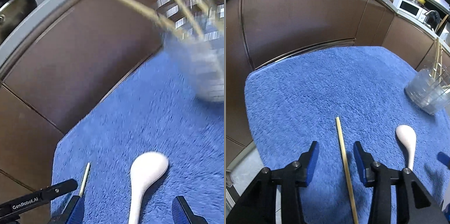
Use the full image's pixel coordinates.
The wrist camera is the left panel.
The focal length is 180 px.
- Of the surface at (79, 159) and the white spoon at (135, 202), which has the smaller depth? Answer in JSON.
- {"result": "white spoon at (135, 202)"}
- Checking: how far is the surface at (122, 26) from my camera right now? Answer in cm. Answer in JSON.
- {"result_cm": 56.2}
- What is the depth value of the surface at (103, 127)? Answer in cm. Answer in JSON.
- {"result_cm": 37.9}
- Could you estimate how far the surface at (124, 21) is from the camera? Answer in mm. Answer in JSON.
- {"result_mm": 559}
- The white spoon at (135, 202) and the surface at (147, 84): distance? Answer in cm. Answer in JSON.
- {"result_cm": 26.5}
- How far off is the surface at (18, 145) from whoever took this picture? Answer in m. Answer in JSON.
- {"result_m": 0.545}
